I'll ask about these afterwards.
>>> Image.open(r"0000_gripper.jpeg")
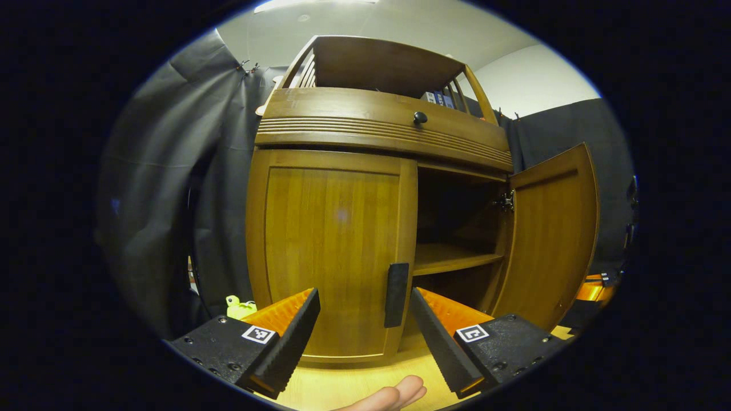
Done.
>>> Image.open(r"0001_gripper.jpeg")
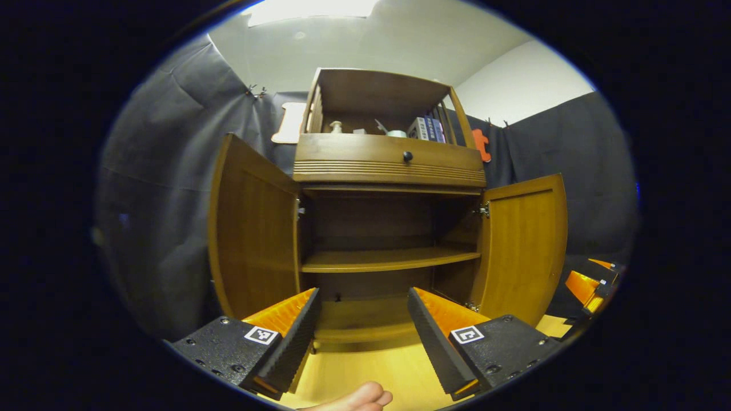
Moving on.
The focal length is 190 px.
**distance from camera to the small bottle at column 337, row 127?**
About 666 mm

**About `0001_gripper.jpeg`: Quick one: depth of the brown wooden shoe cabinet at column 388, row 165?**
About 429 mm

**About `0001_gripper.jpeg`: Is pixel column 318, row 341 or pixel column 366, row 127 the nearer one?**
Pixel column 318, row 341

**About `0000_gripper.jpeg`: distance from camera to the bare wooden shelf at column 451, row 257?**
About 374 mm

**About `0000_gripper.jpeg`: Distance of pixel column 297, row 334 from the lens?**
About 79 mm

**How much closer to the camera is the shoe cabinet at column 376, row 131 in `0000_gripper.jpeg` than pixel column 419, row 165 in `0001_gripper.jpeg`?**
165 mm

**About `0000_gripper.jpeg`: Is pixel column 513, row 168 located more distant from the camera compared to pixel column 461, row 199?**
Nope

